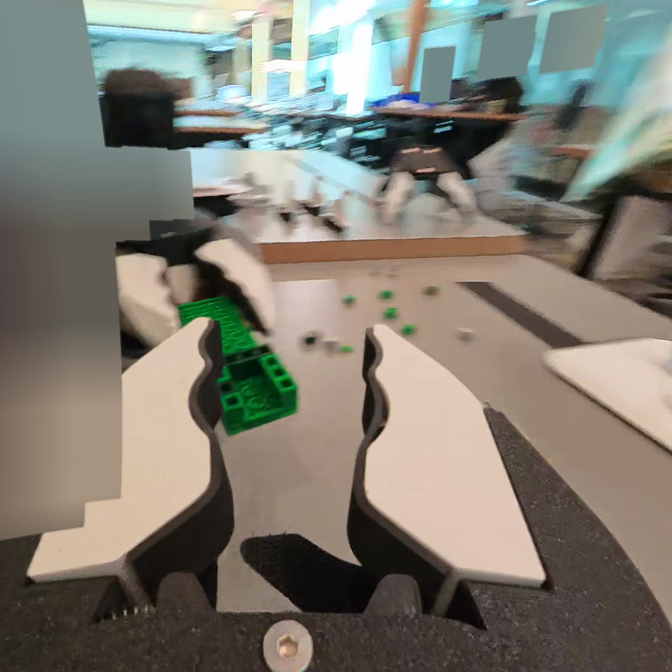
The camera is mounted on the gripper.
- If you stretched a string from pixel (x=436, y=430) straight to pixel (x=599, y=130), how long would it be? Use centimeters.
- ~547.5 cm
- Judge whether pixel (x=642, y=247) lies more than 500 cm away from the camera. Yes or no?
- no
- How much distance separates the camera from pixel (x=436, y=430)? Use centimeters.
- ~8.8 cm
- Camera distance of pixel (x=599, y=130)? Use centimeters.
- ~453.4 cm
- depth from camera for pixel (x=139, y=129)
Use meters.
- ~0.243 m
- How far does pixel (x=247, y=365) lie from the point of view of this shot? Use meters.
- ~0.181 m
